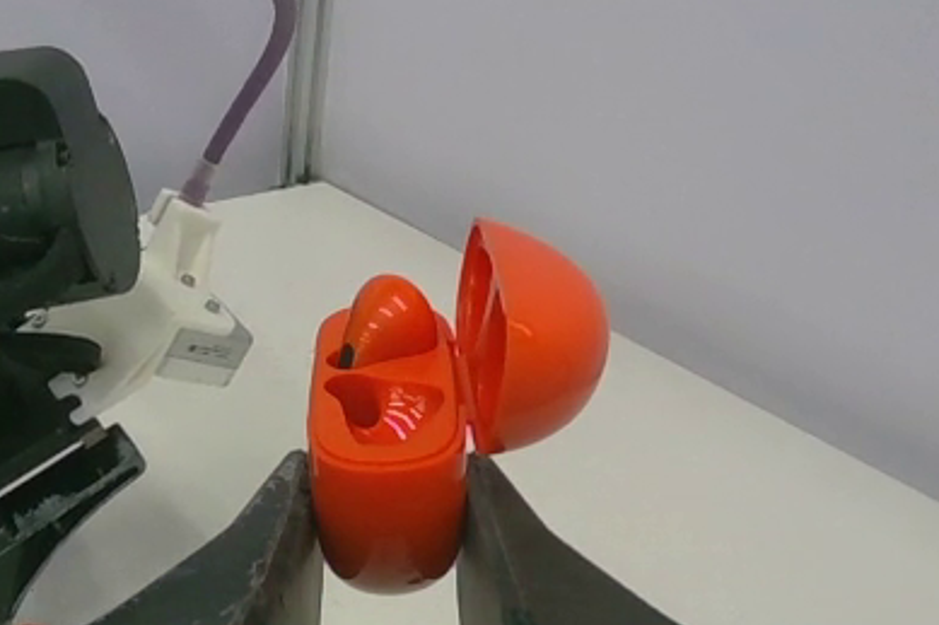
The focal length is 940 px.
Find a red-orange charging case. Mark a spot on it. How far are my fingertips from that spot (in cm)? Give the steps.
Where the fingertips would meet: at (393, 475), depth ~ 14.9 cm
Red-orange charging case: at (389, 423), depth ~ 11.9 cm
Forward = object depth - fingertip depth = 11.9 - 14.9 = -3.0 cm
Right of the fingertips ~ 0.0 cm
Down from the fingertips ~ -1.0 cm
Distance = sqrt(forward**2 + right**2 + down**2) = sqrt((-3.0)**2 + 0.0**2 + (-1.0)**2) = 3.2 cm
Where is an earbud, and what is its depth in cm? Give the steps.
Location: (389, 326)
Edges: (345, 327), (430, 308)
Size in pixels = sqrt((430 - 345)**2 + (327 - 308)**2) = 87 px
True size ~ 1.3 cm
Distance = focal length * true size / size in pixels = 940 * 1.3 / 87 = 14.0 cm
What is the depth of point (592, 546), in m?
0.513
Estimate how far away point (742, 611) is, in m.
0.484
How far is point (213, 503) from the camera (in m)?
0.502
